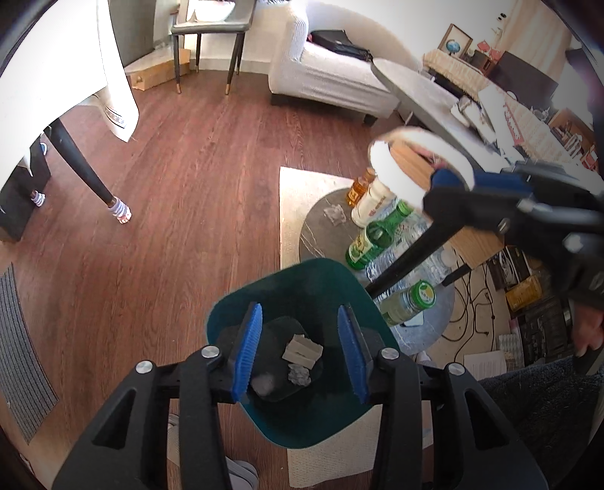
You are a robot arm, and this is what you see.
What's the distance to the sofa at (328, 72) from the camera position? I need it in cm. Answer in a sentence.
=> The sofa at (328, 72) appears at a camera distance of 82.4 cm.
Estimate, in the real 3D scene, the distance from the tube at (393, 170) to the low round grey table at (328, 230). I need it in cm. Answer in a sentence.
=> The vector from the tube at (393, 170) to the low round grey table at (328, 230) has a length of 45.0 cm.
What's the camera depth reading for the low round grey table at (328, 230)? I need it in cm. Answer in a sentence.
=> From the viewpoint of this photo, the low round grey table at (328, 230) is 55.0 cm away.
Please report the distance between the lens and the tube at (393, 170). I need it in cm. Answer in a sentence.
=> The range from the camera to the tube at (393, 170) is 10.1 cm.
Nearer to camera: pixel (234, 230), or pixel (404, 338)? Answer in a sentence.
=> Out of pixel (234, 230) and pixel (404, 338), closest to the camera is pixel (404, 338).
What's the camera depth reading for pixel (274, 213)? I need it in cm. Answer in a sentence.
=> The distance between the camera and pixel (274, 213) comes out to 70.4 cm.
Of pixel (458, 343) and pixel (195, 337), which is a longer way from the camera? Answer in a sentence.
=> When pixel (458, 343) and pixel (195, 337) are compared by camera distance, the farther is pixel (458, 343).
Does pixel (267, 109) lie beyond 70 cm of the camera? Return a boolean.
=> True
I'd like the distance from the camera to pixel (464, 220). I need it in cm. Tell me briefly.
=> The camera sees pixel (464, 220) at a depth of 7.9 cm.
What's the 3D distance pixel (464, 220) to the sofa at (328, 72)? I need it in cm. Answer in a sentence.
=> The actual distance between pixel (464, 220) and the sofa at (328, 72) is close to 109.4 cm.
